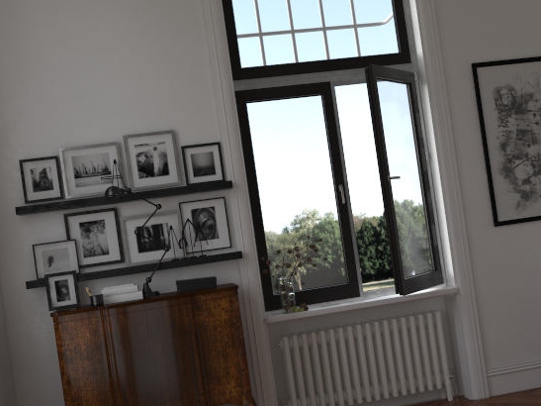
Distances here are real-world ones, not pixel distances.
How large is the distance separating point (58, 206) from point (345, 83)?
245 cm

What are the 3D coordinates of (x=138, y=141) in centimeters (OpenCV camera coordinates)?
(-96, -45, 658)

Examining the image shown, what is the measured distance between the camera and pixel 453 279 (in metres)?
6.86

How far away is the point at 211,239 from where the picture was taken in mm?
6605

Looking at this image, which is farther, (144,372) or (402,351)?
(402,351)

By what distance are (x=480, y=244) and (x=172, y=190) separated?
96.4 inches

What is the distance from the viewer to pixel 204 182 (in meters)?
6.62

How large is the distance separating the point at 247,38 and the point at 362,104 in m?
3.46

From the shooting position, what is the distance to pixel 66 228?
6484 millimetres

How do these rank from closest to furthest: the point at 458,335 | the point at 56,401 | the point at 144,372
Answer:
the point at 144,372, the point at 56,401, the point at 458,335

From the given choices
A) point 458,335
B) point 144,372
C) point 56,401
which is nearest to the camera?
point 144,372

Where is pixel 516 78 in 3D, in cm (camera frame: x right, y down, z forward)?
(200, -101, 699)

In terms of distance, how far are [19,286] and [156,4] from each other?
2.29 meters

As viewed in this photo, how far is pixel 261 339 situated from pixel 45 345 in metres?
1.55

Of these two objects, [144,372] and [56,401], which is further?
[56,401]

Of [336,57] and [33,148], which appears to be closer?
[33,148]

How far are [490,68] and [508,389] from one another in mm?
2582

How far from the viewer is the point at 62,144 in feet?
21.5

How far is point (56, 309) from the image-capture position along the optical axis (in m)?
6.29

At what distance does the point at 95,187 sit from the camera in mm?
6527

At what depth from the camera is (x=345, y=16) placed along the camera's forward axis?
7.15m

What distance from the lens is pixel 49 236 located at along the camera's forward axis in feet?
21.3

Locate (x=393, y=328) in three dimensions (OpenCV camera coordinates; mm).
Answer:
(974, 996, 6900)
